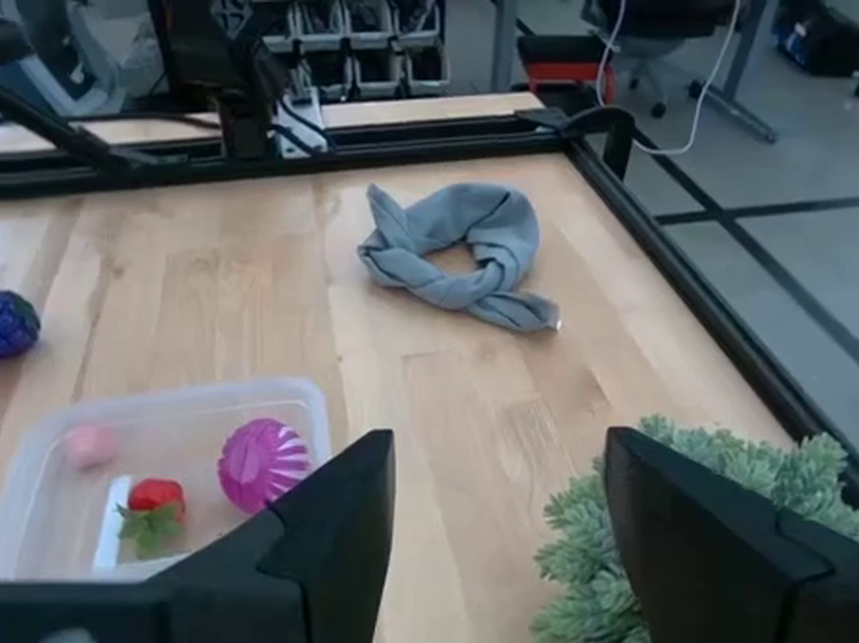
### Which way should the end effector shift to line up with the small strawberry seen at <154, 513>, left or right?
left

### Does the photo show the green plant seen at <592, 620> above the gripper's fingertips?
no

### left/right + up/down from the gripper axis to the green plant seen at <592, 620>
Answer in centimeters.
right 4.8 centimeters, then down 12.7 centimeters

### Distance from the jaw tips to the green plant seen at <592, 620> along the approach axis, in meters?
0.091 meters

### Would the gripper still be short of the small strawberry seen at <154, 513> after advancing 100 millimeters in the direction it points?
yes

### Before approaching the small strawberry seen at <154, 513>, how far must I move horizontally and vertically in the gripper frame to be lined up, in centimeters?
left 17.2 centimeters, then down 15.3 centimeters

